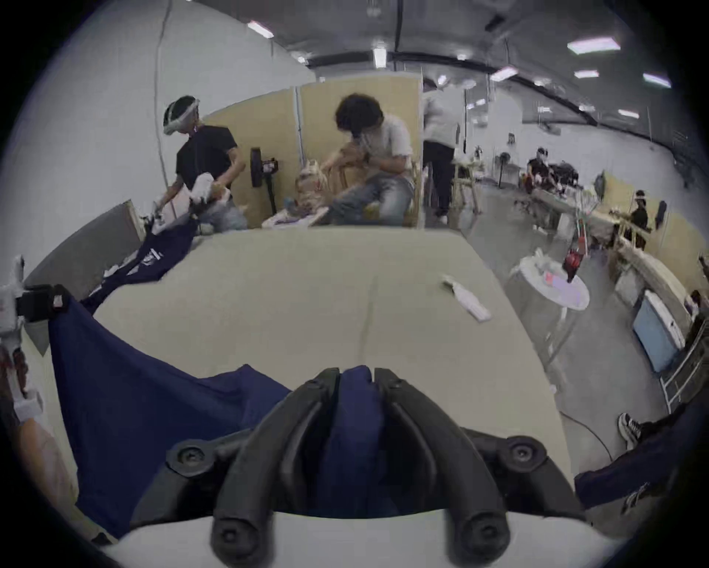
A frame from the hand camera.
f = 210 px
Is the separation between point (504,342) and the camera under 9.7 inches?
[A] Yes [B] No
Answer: [B] No
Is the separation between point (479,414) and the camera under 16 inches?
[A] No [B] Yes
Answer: [B] Yes
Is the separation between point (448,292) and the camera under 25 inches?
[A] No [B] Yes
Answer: [B] Yes
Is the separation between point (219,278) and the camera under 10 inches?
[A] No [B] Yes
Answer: [A] No
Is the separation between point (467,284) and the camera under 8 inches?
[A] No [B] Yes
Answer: [A] No
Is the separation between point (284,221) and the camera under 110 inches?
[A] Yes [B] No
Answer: [A] Yes
